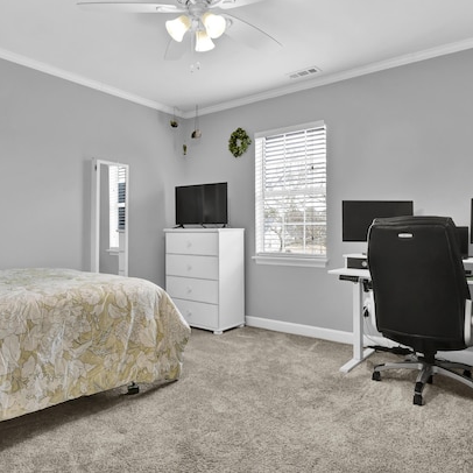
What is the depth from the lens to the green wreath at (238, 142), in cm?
445.7
